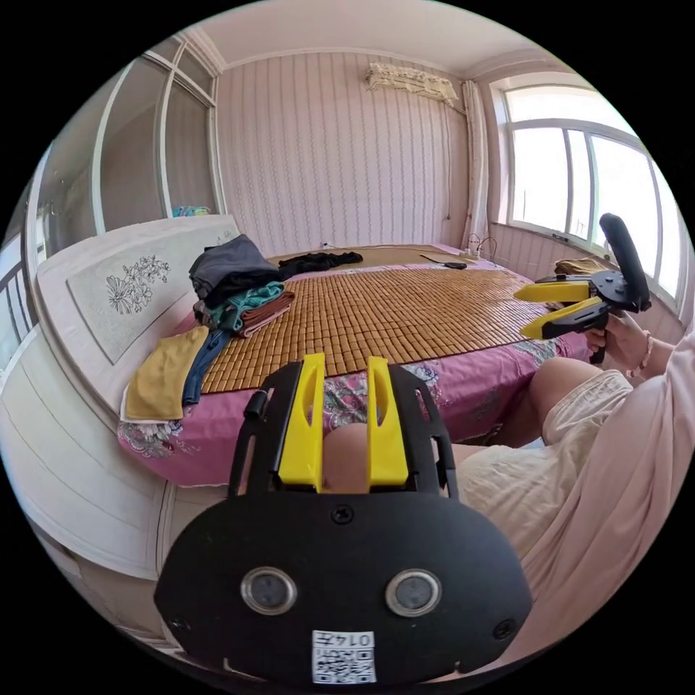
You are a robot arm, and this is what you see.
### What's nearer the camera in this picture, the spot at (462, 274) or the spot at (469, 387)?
the spot at (469, 387)

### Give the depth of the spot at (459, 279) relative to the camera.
121.8 cm

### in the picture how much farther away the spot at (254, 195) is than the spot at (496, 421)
110.5 cm

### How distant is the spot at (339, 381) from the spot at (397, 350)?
22.3 cm

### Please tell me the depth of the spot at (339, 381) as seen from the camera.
56.9 cm

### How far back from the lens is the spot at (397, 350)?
65.7 cm

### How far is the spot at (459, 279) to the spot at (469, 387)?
98.2 cm

